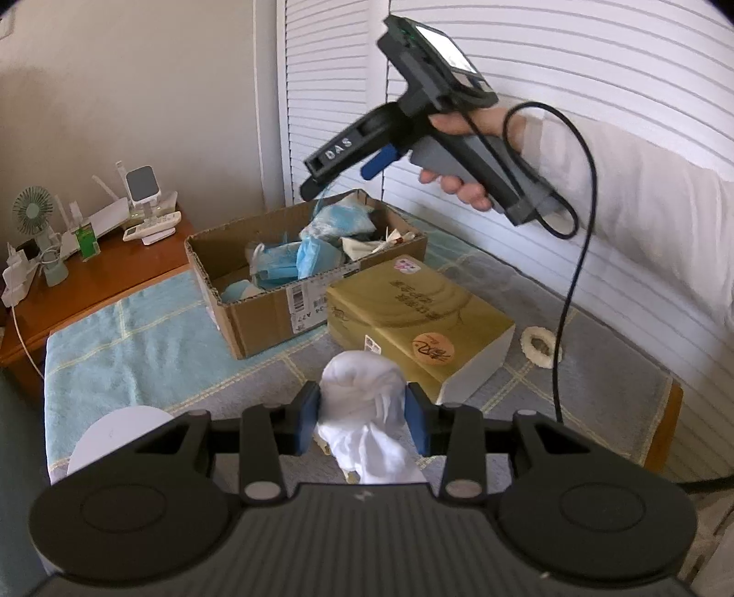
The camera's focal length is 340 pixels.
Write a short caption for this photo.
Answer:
A robot gripper holds a bundled white item over a cloth-covered table while a person's hand holds a black device nearby.
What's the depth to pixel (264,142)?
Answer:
~88.4 cm
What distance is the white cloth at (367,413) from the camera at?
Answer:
~13.3 cm
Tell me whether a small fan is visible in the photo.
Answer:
Yes, there is one.
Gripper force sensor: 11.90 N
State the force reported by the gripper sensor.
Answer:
The gripper force sensor reads 11.90 N.
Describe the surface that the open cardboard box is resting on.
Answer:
It rests on a table covered with a blue and grey cloth that has pale stitched lines.
